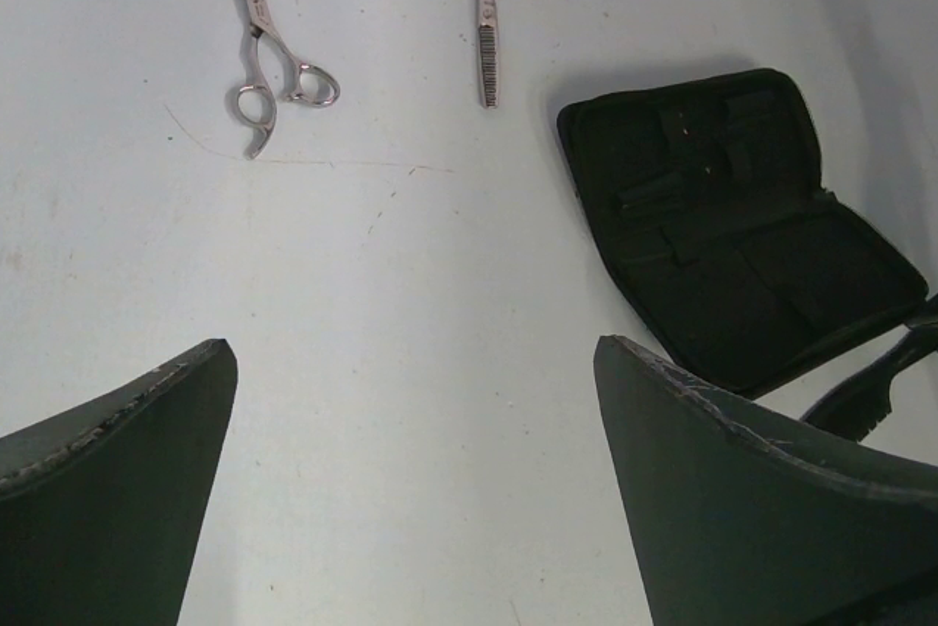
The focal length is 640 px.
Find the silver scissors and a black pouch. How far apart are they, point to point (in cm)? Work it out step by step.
Silver scissors: pixel (261, 28), depth ~ 36.1 cm
Black pouch: pixel (764, 280), depth ~ 41.1 cm
Difference in the image plane ~ 34.7 cm
Depth difference = 41.1 - 36.1 = 5.0 cm
Distance = sqrt(difference in the image plane**2 + depth difference**2) = sqrt(34.7**2 + 5.0**2) = 35.1 cm
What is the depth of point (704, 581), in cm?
9.4
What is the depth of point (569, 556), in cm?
33.5
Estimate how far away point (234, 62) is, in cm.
35.4
